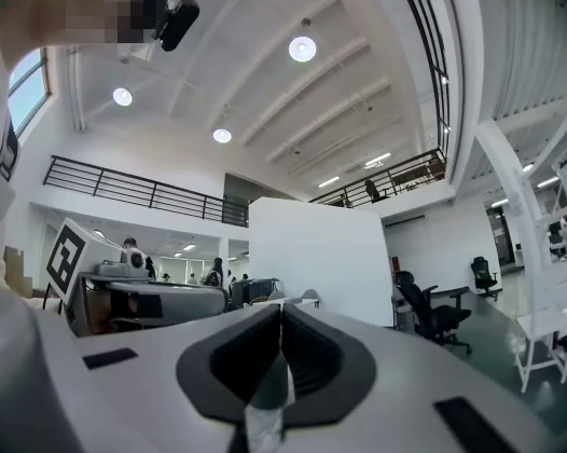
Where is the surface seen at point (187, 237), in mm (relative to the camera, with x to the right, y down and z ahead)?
(-3191, 385, 4912)

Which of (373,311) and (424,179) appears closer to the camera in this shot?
(373,311)

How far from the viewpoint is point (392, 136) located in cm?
596.5

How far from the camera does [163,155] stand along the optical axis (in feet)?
14.631

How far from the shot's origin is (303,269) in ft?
12.741

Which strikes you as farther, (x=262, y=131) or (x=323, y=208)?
(x=262, y=131)

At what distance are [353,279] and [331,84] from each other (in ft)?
19.253

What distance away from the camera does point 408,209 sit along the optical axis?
3.739 meters

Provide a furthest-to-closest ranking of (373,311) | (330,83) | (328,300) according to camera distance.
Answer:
(330,83) > (328,300) > (373,311)

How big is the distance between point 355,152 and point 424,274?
5.927 meters

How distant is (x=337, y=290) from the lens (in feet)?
10.516

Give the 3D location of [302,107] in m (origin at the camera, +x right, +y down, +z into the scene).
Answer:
(0.697, -4.289, 5.063)

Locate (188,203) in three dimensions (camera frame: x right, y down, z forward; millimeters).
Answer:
(-3034, -732, 4703)

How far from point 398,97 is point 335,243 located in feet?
19.018

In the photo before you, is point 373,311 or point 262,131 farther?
point 262,131

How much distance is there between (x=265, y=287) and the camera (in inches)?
154.41

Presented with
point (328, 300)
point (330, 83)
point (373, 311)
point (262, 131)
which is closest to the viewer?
point (373, 311)

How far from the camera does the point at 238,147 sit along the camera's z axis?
6502 mm

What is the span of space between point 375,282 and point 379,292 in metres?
0.212

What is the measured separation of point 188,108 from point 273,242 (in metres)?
5.644

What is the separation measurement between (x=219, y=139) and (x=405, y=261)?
6.929 meters

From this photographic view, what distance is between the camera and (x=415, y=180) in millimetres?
3891

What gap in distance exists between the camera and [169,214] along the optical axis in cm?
423.2
